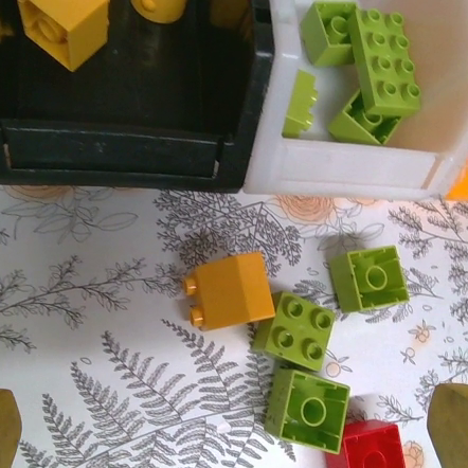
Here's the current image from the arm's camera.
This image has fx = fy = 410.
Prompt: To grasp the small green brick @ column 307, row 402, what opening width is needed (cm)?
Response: Approx. 3.6 cm

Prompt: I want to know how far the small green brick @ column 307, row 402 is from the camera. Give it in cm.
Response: Approx. 20.1 cm

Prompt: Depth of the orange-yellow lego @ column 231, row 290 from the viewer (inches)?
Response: Approx. 7.5 in

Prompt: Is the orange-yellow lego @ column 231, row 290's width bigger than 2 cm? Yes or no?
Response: Yes

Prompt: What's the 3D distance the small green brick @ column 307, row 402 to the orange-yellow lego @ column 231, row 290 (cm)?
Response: Approx. 6.8 cm

